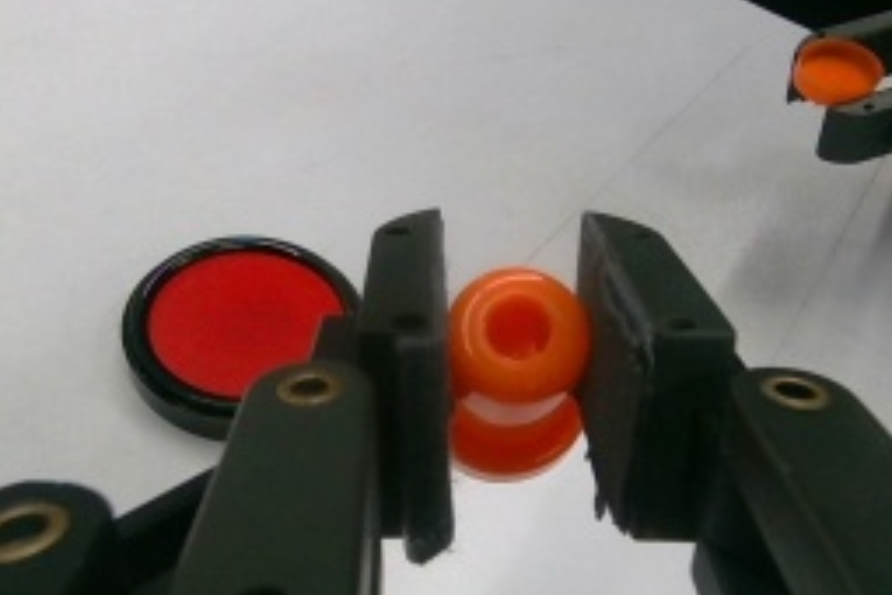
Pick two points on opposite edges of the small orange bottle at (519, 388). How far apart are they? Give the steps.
True size ≈ 2.9 cm
Endpoints: (519, 271), (519, 477)
Size in the image = 477 - 271 = 206 px
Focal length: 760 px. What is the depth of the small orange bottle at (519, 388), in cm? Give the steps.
Depth = focal length × true size / size in the image = 760 × 2.9 / 206 = 10.7 cm
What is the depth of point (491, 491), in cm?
21.5
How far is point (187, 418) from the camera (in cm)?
20.0
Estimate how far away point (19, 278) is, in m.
0.226
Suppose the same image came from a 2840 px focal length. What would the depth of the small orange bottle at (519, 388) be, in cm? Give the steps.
Depth = focal length × true size / size in the image = 2840 × 2.9 / 206 = 40.0 cm
